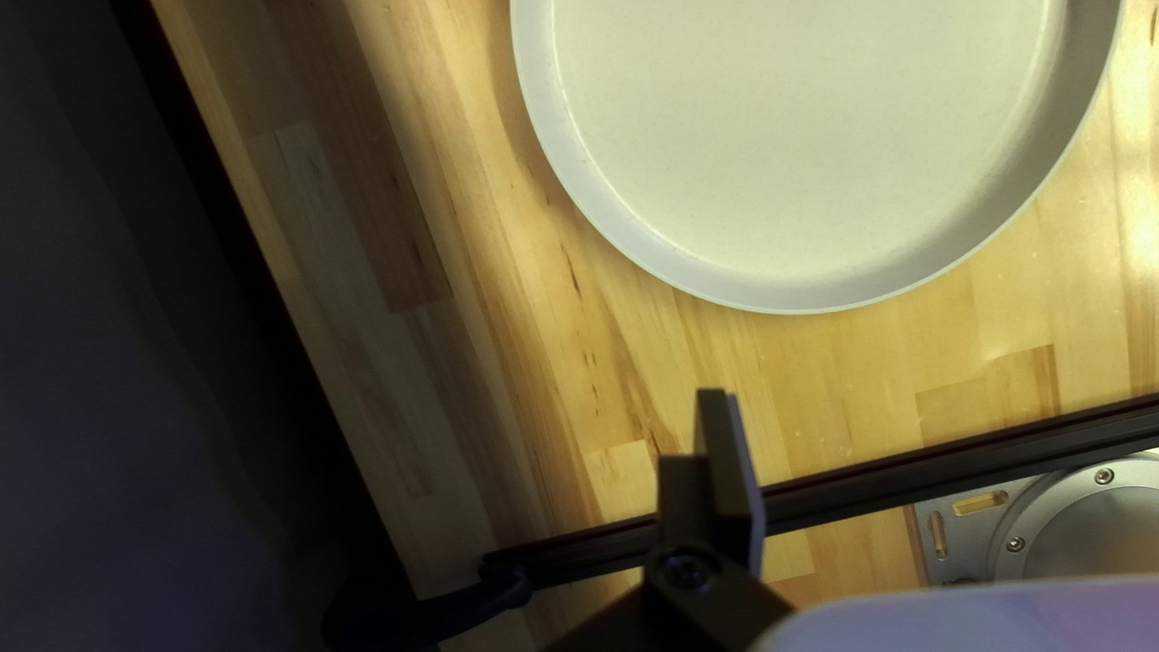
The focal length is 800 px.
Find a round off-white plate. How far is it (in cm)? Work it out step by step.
Location: (800, 145)
Opposite edges: (547, 156), (1061, 156)
Apparent size = 1061 - 547 = 514 px
Actual size ≈ 22.4 cm
Depth = focal length × actual size / apparent size = 800 × 22.4 / 514 = 34.9 cm
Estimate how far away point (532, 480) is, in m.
0.431
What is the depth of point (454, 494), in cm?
43.5
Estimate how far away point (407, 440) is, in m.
0.424
